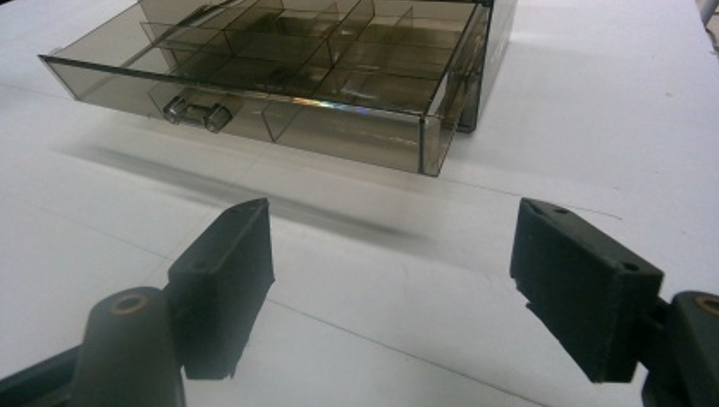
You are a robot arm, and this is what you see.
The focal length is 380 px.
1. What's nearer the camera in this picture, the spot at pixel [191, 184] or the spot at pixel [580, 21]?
The spot at pixel [191, 184] is nearer the lens.
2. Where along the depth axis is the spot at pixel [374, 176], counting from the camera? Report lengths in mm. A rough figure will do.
Roughly 202 mm.
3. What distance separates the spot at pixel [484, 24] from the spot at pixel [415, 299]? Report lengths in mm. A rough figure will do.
I'd say 130 mm.
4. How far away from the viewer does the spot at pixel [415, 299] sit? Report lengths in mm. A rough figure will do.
That's 150 mm.
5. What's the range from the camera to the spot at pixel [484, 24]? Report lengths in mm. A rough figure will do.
It's roughly 174 mm from the lens.
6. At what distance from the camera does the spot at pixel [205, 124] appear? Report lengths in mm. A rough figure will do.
172 mm or so.
